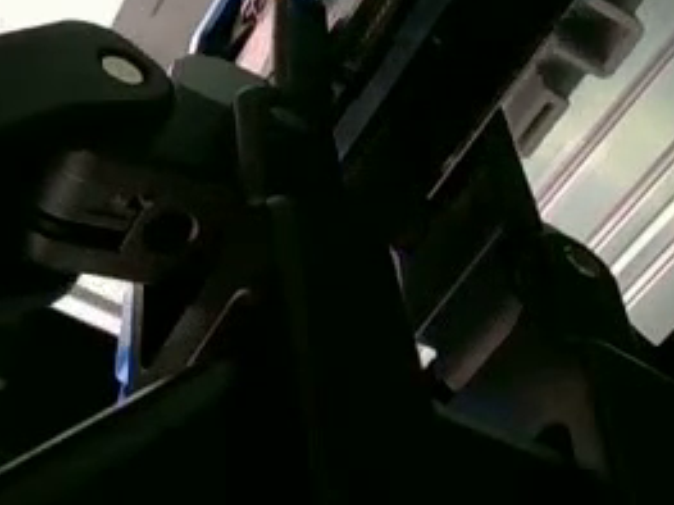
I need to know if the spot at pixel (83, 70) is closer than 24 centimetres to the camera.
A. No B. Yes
B.
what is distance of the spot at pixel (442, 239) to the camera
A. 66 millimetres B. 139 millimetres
B.
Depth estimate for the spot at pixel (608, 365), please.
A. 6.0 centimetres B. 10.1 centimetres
B.
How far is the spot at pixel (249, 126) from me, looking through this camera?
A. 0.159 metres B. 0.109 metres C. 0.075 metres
B.
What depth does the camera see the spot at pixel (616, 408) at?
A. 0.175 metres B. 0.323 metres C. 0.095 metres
C.
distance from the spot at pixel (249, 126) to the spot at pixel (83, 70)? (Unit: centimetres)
1.9 centimetres
